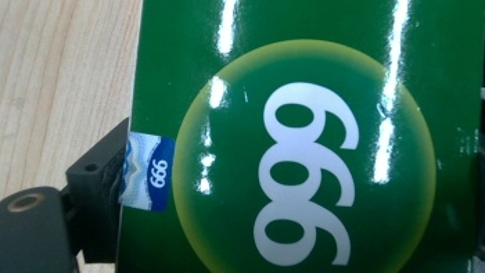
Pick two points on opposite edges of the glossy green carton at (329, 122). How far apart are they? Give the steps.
Physical size ≈ 7.9 cm
Endpoints: (132, 114), (477, 129)
Size in pixels = √((477 - 132)² + (129 - 114)²) = 345 px
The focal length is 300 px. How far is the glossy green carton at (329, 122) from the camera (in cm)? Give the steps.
Depth = focal length × physical size / size in pixels = 300 × 7.9 / 345 = 6.9 cm
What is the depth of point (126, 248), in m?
0.068
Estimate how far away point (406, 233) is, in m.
0.067
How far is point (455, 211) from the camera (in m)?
0.068
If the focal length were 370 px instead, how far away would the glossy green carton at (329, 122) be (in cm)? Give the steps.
Depth = focal length × physical size / size in pixels = 370 × 7.9 / 345 = 8.5 cm
